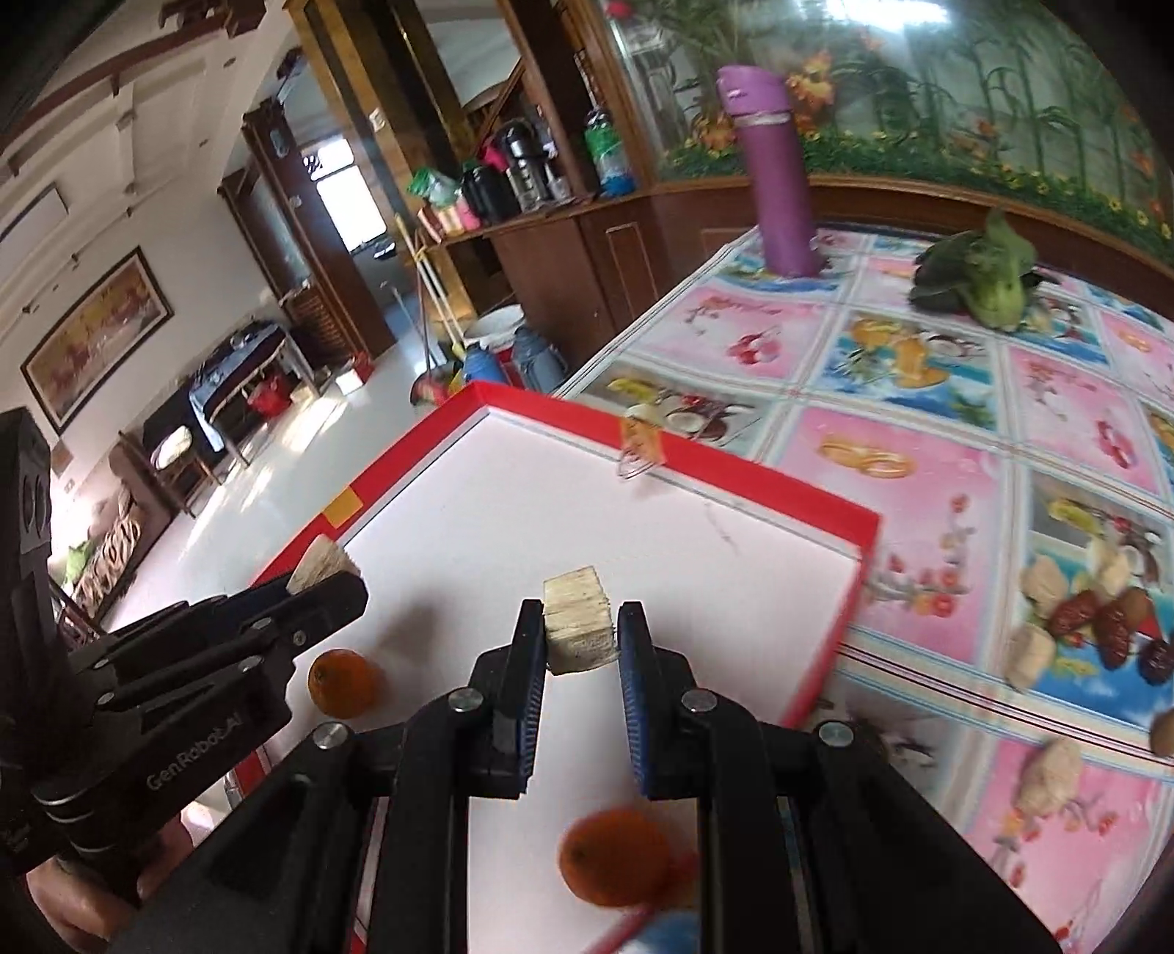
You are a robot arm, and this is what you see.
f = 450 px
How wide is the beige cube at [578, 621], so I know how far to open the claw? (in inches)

I'd put it at 0.7 inches.

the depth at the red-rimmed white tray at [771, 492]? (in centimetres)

Maybe 18.0 centimetres.

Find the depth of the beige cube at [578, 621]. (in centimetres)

Roughly 10.9 centimetres.

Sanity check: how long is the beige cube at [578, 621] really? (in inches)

I'd put the beige cube at [578, 621] at 1.1 inches.

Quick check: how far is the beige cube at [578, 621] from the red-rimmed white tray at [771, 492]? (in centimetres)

Best guess: 11.3 centimetres.

